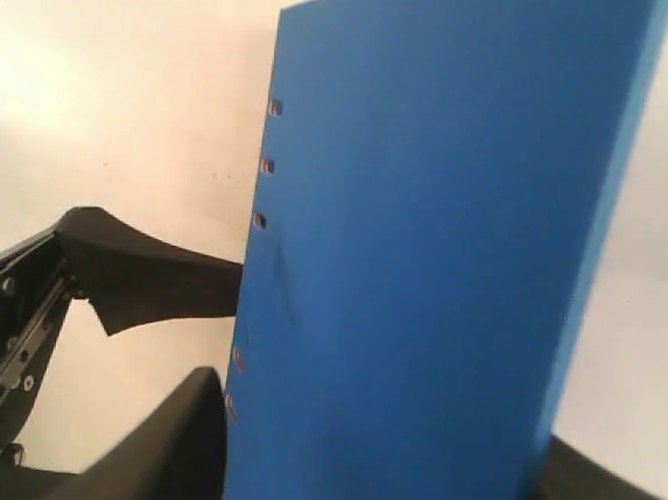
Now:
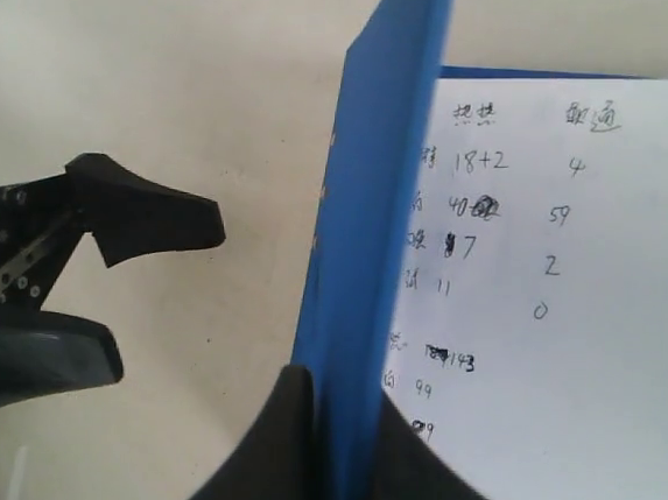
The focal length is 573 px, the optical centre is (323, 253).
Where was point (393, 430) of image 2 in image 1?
on the gripper
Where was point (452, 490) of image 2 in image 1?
on the gripper
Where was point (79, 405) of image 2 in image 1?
[94, 450]
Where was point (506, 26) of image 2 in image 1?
out of view
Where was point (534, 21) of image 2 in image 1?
out of view
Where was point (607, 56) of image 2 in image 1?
out of view
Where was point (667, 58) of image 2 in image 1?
out of view
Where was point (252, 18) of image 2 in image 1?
out of view
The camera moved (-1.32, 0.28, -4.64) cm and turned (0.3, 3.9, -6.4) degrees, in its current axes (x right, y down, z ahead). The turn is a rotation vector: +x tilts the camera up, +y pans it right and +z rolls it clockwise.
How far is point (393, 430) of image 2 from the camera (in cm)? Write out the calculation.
Same point in image 1: it moves with the camera, so can't triangulate
Estimated depth ≈ 8.5 cm
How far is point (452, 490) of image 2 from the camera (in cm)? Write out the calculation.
Same point in image 1: it moves with the camera, so can't triangulate
Estimated depth ≈ 7.0 cm
